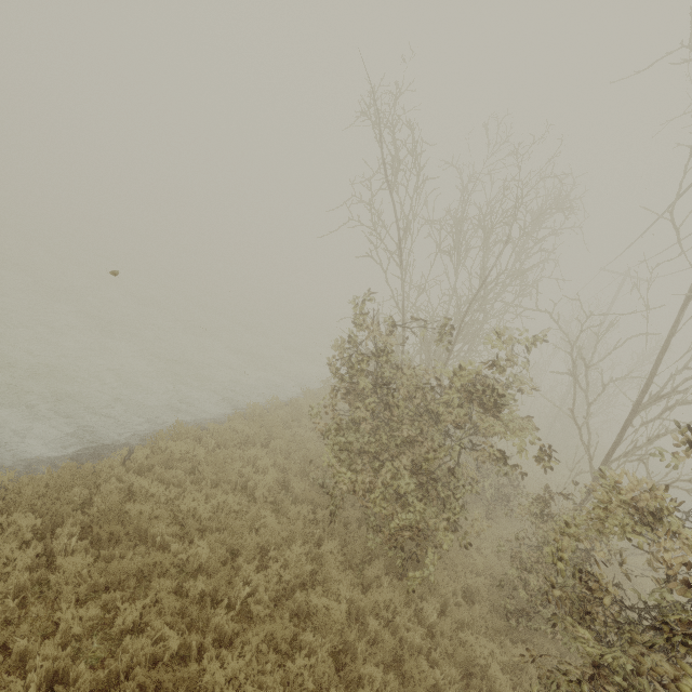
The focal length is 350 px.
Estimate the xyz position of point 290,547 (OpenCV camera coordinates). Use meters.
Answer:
(-1.11, 4.02, 6.89)

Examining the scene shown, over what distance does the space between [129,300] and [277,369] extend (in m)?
12.5

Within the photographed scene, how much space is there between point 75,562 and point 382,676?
5102 millimetres

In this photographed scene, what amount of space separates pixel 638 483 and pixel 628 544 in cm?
1150

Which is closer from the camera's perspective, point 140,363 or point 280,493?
point 280,493

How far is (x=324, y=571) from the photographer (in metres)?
6.80

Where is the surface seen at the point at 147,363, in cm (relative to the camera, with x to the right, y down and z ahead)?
(-868, 78, 1513)

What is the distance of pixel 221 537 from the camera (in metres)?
6.78

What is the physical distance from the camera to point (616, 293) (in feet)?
74.1

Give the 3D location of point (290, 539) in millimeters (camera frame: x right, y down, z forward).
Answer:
(-1201, 4164, 7465)

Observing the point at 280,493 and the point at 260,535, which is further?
the point at 280,493

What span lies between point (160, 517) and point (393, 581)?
494cm

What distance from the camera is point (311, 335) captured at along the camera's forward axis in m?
32.3

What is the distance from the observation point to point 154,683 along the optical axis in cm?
455

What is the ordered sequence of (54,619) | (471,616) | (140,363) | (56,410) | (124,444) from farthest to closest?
(140,363) > (56,410) > (124,444) > (471,616) > (54,619)

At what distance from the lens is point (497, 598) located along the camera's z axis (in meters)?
7.93

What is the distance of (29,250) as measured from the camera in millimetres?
27188

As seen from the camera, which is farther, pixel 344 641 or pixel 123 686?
pixel 344 641

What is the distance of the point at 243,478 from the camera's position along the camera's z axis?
8.88m

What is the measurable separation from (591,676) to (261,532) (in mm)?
5679

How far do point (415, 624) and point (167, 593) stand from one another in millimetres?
4352

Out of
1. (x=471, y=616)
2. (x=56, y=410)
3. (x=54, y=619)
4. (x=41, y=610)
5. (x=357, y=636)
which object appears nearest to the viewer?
(x=54, y=619)

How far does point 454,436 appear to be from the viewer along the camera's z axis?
720 cm
